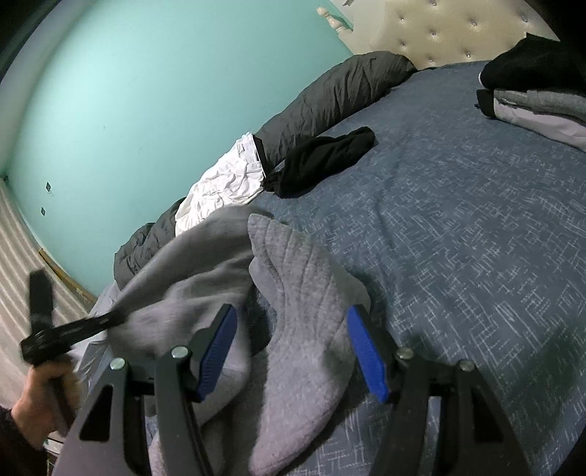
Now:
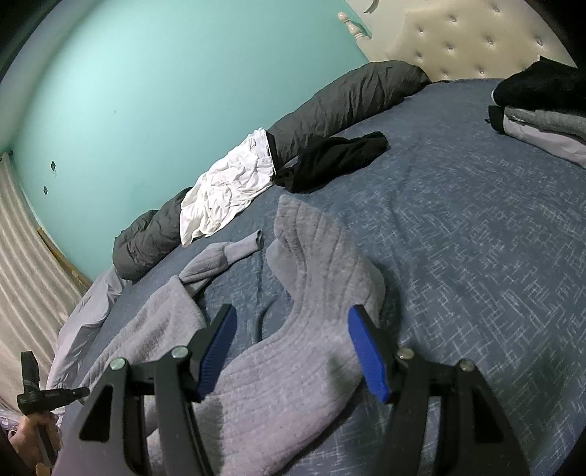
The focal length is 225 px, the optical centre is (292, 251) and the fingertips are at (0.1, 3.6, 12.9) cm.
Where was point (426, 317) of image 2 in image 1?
[411, 335]
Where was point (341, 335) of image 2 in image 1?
[318, 357]
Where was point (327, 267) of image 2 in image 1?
[298, 289]
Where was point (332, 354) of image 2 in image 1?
[312, 376]
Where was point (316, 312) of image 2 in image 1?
[297, 331]
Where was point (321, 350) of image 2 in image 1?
[301, 372]
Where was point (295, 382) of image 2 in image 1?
[280, 402]
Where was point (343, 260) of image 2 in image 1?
[314, 282]
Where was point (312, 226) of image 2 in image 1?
[282, 246]
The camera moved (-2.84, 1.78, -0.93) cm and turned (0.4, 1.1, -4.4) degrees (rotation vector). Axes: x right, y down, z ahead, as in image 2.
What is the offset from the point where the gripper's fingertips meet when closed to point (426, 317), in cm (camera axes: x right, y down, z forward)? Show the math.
In image 1: (411, 335)
Lens distortion: too large to triangulate
Estimated depth ~ 16.1 cm
Right of the camera ~ 11.4 cm
Down from the camera ~ 5.6 cm
From the fingertips = (right, down, depth) - fingertips = (11.4, 5.6, 16.1) - (0.1, 3.6, 12.9) = (11.3, 2.0, 3.2) cm
Between the fingers? no
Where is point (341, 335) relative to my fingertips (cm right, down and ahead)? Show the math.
In image 1: (318, 357)
Lens distortion: small
With the camera's turn undone = (318, 357) rotated by (-0.4, -1.1, 4.4) degrees = (305, 360)
Parallax in x = 305 - 341 = -36 px
Pixels from centre = 305 - 292 = 13 px
Depth = (focal length * move right - pixels from centre * move ahead) / parallax = (225 * (-2.84) - 13 * (-0.93)) / (-36) = (-639 - (-12.09)) / (-36) = -626.91 / (-36) = 17.4 cm
Right of the camera ~ 4.1 cm
Down from the camera ~ 6.9 cm
From the fingertips = (right, down, depth) - fingertips = (4.1, 6.9, 17.4) - (0.1, 3.6, 12.9) = (4.0, 3.3, 4.5) cm
Between the fingers? no
